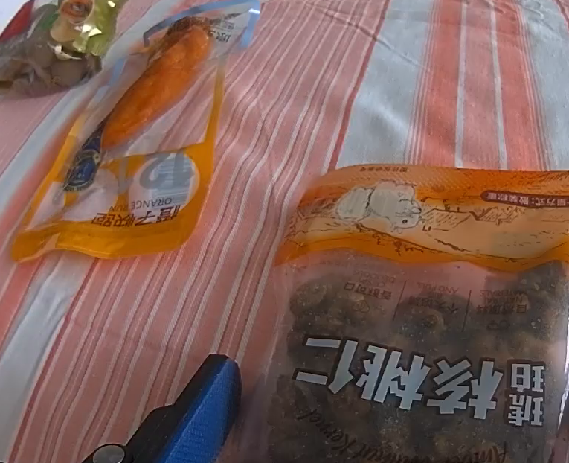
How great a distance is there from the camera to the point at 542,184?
120 millimetres

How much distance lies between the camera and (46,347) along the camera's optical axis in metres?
0.15

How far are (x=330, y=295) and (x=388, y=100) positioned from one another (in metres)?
0.10

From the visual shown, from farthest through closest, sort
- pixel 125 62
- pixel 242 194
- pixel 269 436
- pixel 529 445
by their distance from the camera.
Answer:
pixel 125 62
pixel 242 194
pixel 269 436
pixel 529 445

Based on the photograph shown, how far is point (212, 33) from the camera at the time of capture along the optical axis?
0.24 metres

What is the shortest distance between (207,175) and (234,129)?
3.1cm

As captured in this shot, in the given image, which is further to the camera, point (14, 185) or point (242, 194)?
point (14, 185)

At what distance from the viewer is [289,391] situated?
10.8 centimetres

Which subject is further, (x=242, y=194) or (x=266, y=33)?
(x=266, y=33)

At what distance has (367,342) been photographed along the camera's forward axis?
4.19 inches

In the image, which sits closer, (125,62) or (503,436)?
(503,436)

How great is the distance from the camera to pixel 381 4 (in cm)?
24.9

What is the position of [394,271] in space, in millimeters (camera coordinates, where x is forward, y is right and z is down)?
(117, 29, 10)

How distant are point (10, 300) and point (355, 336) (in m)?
0.14

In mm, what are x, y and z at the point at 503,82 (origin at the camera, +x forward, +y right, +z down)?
(182, 95, -69)

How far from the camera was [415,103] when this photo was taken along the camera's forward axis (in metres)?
0.18

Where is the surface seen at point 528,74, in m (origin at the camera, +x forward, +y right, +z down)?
(0.183, 0.110, -0.075)

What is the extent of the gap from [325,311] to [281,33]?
0.608 ft

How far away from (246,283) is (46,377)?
0.262ft

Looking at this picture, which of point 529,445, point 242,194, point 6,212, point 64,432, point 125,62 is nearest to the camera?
point 529,445

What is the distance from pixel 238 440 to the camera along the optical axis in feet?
0.36

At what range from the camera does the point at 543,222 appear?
0.356 ft

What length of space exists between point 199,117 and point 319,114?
56mm
